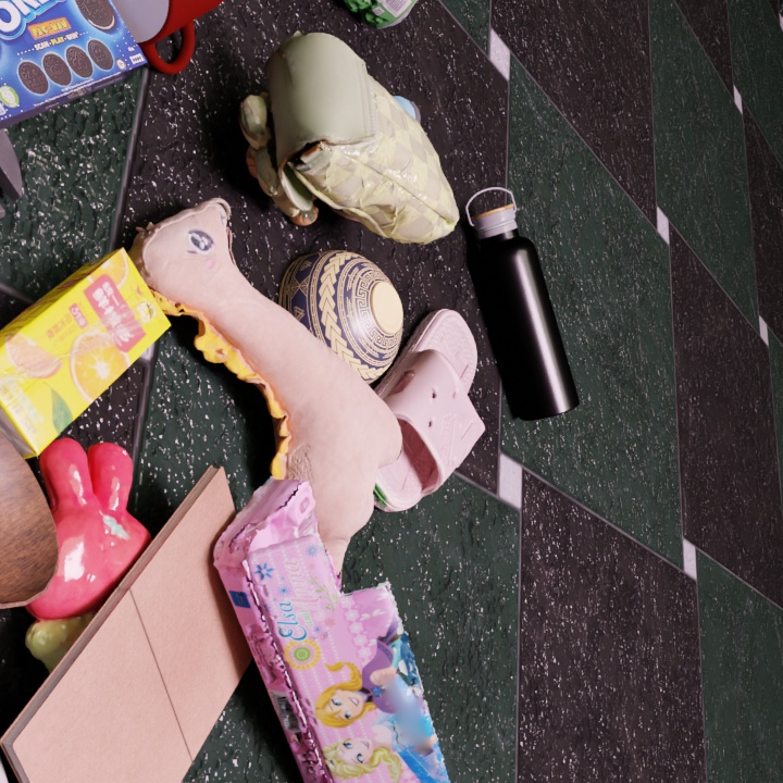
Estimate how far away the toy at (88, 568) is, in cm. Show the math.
Edge pixels: (70, 438), (51, 671)
Physical span parallel to the image plane ≈ 12.7 cm
Apparent span = √((70 - 51)² + (671 - 438)²) = 234 px
Focal length ≈ 1000 px
Depth = focal length · physical span / apparent span = 1000 · 12.7 / 234 = 54.3 cm
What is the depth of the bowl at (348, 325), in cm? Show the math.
Edge pixels: (290, 264), (395, 359)
Physical span parallel to the image plane ≈ 10.9 cm
Apparent span = √((395 - 290)² + (359 - 264)²) = 142 px
Depth = focal length · physical span / apparent span = 1000 · 10.9 / 142 = 76.8 cm
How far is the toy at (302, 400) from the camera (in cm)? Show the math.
Edge pixels: (174, 213), (373, 510)
Physical span parallel to the image plane ≈ 24.1 cm
Apparent span = √((373 - 174)² + (510 - 213)²) = 358 px
Depth = focal length · physical span / apparent span = 1000 · 24.1 / 358 = 67.3 cm
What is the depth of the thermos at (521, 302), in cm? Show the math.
Edge pixels: (482, 189), (548, 417)
Physical span parallel to the image plane ≈ 23.6 cm
Apparent span = √((548 - 482)² + (417 - 189)²) = 237 px
Depth = focal length · physical span / apparent span = 1000 · 23.6 / 237 = 99.6 cm
